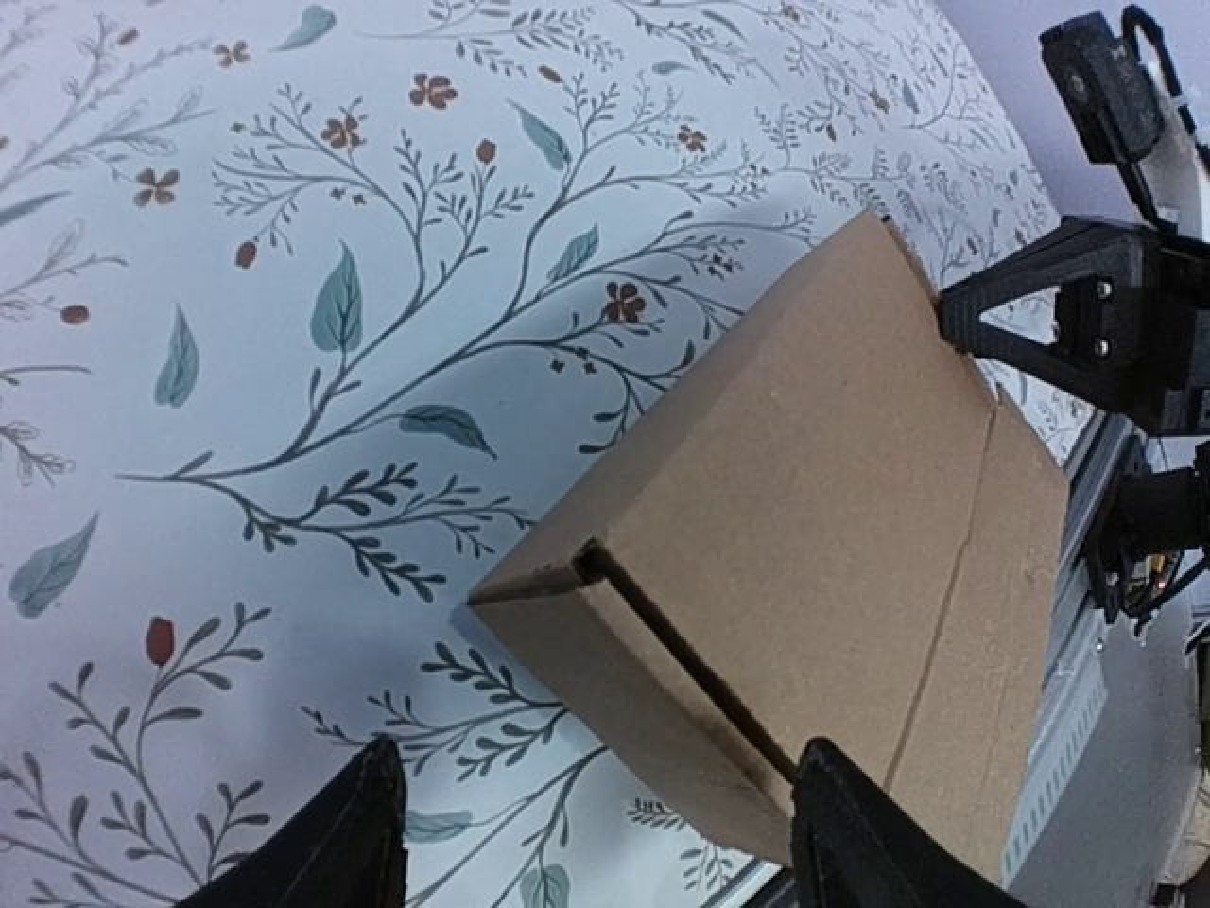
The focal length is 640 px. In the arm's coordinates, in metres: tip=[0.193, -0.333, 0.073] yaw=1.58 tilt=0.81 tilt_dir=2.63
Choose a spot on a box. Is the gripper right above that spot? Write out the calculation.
Box: at (813, 549)
Spot straight below the gripper: (474, 708)
Gap right in the picture ≈ 0.050 m
Gap up in the picture ≈ 0.039 m
Picture right, in the arm's axes = (cos(yaw), sin(yaw)) = (cos(1.58), sin(1.58)) = (-0.009, 1.000)
Picture up, in the arm's axes = (-sin(yaw), cos(yaw)) = (-1.000, -0.009)
Move = gap right × picture right + gap up × picture up = 0.050 × (-0.009, 1.000) + 0.039 × (-1.000, -0.009) = (-0.039, 0.050) m
Target = tip + move = (0.193, -0.333) + (-0.039, 0.050) = (0.154, -0.283) m
Distance to move = √((-0.039)² + 0.050²) = 0.063 m
Lined up (within 0.02 m)? 0.063 ≥ 0.02, so no
